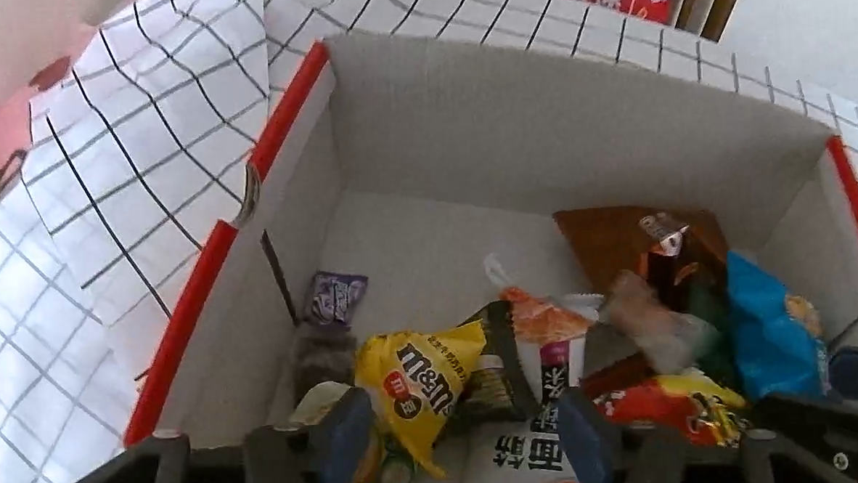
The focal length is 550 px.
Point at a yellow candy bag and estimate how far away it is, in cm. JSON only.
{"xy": [412, 377], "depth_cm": 19.3}
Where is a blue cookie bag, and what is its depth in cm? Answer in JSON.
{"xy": [779, 354], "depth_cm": 19.6}
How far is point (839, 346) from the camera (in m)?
0.21
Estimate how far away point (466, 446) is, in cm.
23.2
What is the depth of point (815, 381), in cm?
18.5
